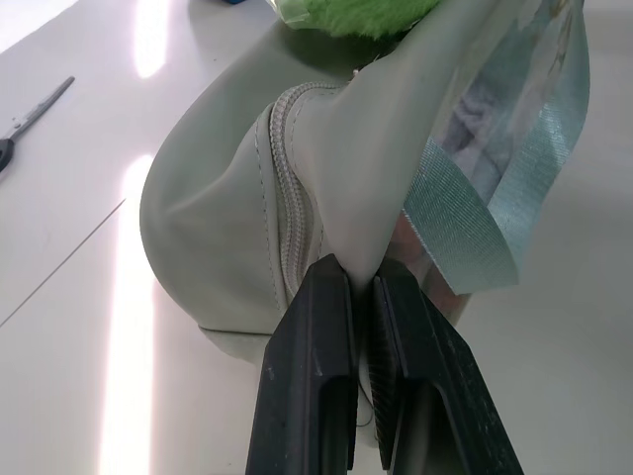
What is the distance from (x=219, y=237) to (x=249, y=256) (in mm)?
10

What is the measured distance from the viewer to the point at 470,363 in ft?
0.21

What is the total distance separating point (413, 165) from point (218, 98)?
0.213 feet

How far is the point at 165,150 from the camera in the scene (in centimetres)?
11.3

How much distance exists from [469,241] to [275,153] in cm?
5.9

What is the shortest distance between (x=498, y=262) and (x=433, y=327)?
57mm

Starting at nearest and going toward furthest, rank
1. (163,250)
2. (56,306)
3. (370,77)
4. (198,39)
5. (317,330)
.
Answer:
(317,330)
(370,77)
(163,250)
(56,306)
(198,39)

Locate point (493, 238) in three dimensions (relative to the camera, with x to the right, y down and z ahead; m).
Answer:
(0.050, 0.000, 0.110)

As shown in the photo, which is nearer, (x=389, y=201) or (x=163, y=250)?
(x=389, y=201)

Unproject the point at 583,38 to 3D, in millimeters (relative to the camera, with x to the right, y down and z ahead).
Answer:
(116, -88, 167)

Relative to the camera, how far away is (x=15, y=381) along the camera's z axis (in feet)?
0.81

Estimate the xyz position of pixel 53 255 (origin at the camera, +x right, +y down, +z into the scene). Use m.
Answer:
(-0.206, 0.013, 0.303)

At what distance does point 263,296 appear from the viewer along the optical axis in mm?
121

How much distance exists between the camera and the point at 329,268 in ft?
0.28

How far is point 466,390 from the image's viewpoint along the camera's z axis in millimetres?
61

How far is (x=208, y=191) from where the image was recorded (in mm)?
104

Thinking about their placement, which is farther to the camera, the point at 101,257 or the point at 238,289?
the point at 101,257

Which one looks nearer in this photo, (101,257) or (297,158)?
(297,158)

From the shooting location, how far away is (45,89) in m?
0.45

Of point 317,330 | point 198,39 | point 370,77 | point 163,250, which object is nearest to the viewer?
point 317,330

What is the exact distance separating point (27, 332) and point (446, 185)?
0.976ft

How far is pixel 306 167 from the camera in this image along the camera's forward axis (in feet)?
0.30
